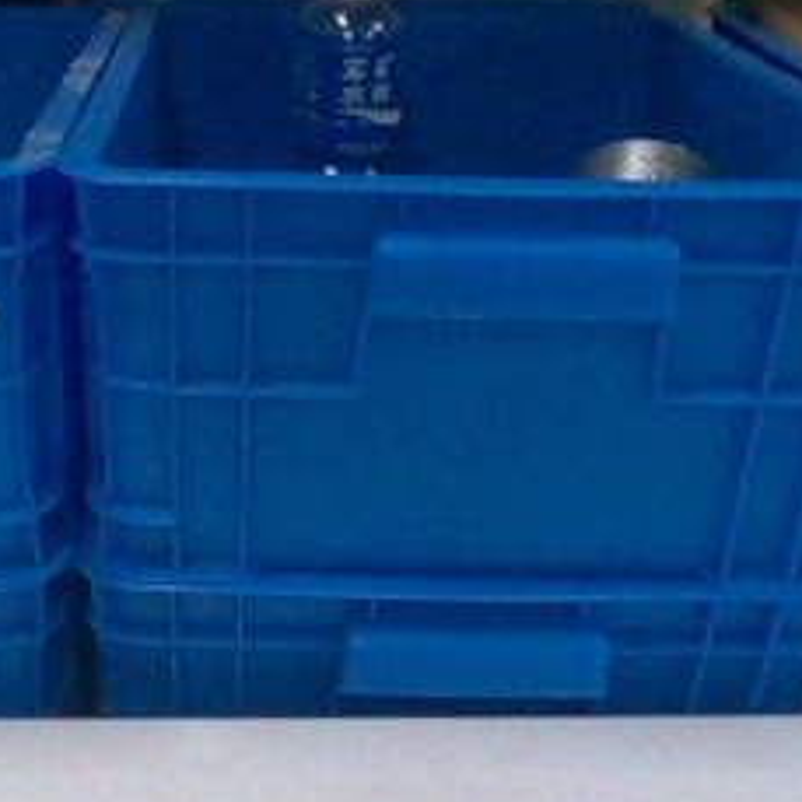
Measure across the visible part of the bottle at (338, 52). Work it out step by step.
Real size ≈ 5.4 cm
Opposite edges: (299, 52), (401, 52)
Size in the image = 401 − 299 = 102 px
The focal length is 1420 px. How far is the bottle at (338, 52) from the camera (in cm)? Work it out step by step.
Distance from the camera = focal length × real size ÷ size in the image = 1420 × 5.4 ÷ 102 = 75.2 cm
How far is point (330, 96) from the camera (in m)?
0.762
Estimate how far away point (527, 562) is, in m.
0.551
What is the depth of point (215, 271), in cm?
48.8
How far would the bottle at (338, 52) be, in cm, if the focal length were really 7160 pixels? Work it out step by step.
Distance from the camera = focal length × real size ÷ size in the image = 7160 × 5.4 ÷ 102 = 379.1 cm
